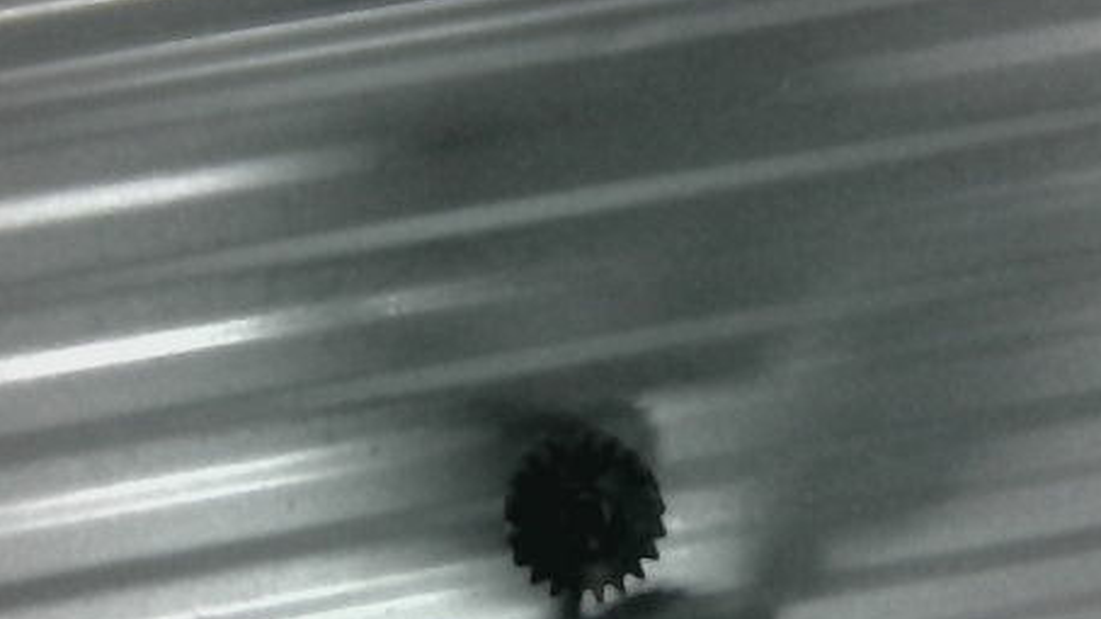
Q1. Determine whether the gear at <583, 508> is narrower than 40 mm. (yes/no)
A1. yes

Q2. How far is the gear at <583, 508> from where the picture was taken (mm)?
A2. 148 mm.

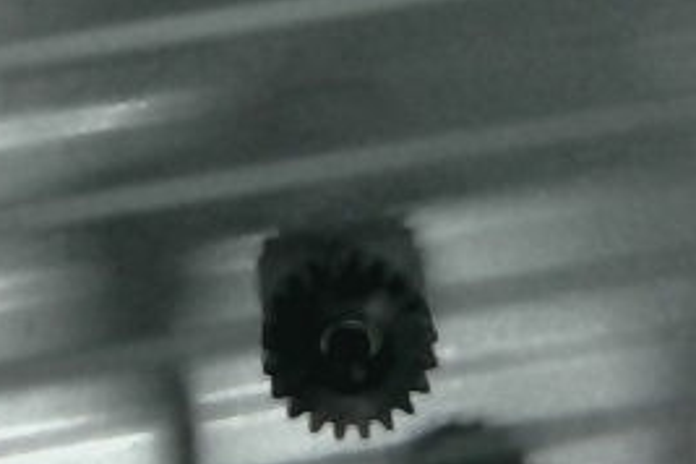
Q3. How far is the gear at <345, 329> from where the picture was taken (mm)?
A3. 149 mm.

